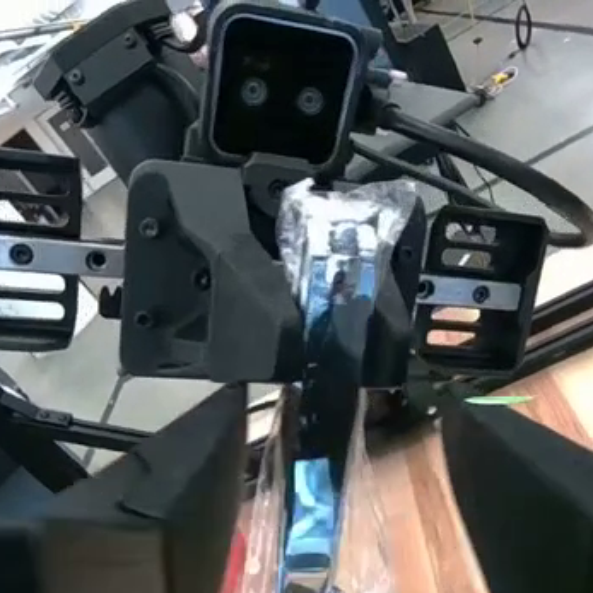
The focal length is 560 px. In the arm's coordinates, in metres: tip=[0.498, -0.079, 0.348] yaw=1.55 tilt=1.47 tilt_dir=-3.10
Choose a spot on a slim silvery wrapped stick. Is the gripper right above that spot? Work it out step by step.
Slim silvery wrapped stick: at (323, 257)
Spot straight below the gripper: (345, 404)
Error right in the image ≈ 0.012 m (as if seen from straight overhead; perspective puts the point's pixel left of the landing spot)
Error up in the image ≈ -0.002 m
Image right, in the arm's axes = (cos(yaw), sin(yaw)) = (cos(1.55), sin(1.55)) = (0.021, 1.000)
Image up, in the arm's axes = (-sin(yaw), cos(yaw)) = (-1.000, 0.021)
Move = error right * image right + error up * image up = 0.012 * (0.021, 1.000) + (-0.002) * (-1.000, 0.021) = (0.002, 0.012) m
Target = tip + move = (0.498, -0.079) + (0.002, 0.012) = (0.500, -0.067) m
Distance to move = sqrt(0.002^2 + 0.012^2) = 0.012 m
Lined up (within 0.02 m)? 0.012 < 0.02, so yes
